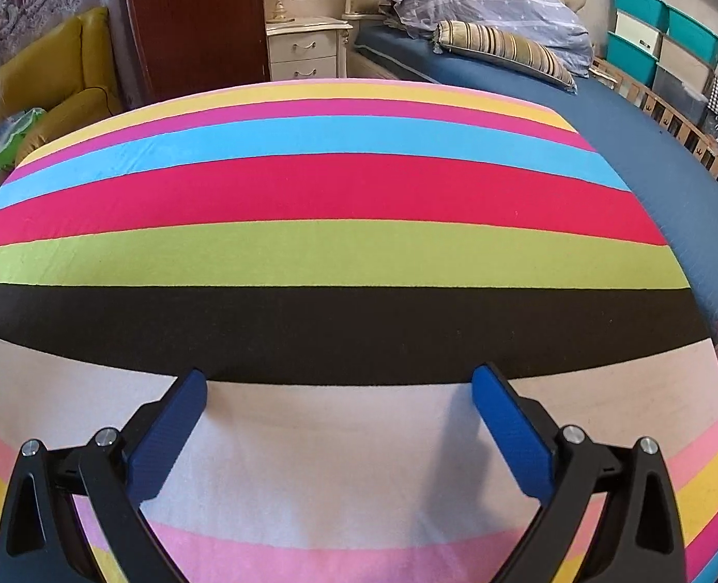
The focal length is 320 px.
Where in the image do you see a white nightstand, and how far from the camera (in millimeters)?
[307, 46], 1113 millimeters

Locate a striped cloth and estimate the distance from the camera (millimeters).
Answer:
(319, 250), 146 millimeters

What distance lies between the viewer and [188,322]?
0.121 meters

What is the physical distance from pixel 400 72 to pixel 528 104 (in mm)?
1045

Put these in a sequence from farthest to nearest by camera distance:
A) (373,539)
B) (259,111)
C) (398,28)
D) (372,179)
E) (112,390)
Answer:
(398,28) → (259,111) → (372,179) → (112,390) → (373,539)

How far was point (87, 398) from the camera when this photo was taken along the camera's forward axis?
9.5cm

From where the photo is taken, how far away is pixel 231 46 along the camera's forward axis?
1.491ft

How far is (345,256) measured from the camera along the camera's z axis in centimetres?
14.4

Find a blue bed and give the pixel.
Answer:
[651,146]

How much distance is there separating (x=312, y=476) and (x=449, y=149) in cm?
21.4

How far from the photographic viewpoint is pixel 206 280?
0.134 meters

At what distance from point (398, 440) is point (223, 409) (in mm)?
63

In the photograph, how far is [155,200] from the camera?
16.7cm

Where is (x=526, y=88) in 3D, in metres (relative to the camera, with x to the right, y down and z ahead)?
(0.519, -0.603, 0.718)

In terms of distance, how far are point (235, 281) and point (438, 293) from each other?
0.089 m

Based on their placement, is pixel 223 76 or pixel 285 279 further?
pixel 223 76

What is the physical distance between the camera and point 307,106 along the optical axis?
0.793 feet

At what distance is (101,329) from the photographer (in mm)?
115

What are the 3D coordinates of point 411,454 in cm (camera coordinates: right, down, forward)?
(1.8, 5.5, 9.7)

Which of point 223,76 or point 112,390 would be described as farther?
point 223,76
